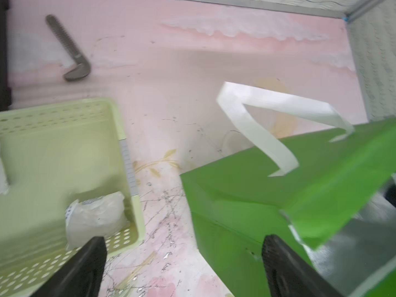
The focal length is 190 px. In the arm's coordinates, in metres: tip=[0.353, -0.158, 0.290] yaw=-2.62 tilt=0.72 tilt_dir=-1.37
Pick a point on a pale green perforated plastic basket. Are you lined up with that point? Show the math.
Pale green perforated plastic basket: at (23, 120)
Going straight down, the gripper lands at: (146, 201)
Gap right in the picture ≈ -0.193 m
Gap up in the picture ≈ 0.119 m
Picture right, in the arm's axes = (cos(yaw), sin(yaw)) = (cos(-2.62), sin(-2.62)) = (-0.867, -0.498)
Picture up, in the arm's axes = (-sin(yaw), cos(yaw)) = (0.498, -0.867)
Move = gap right × picture right + gap up × picture up = -0.193 × (-0.867, -0.498) + 0.119 × (0.498, -0.867) = (0.227, -0.007) m
New position = tip + move = (0.353, -0.158) + (0.227, -0.007) = (0.580, -0.165) m
Distance to move = √(0.227² + (-0.007)²) = 0.227 m
Lined up (within 0.02 m)? 0.227 ≥ 0.02, so no
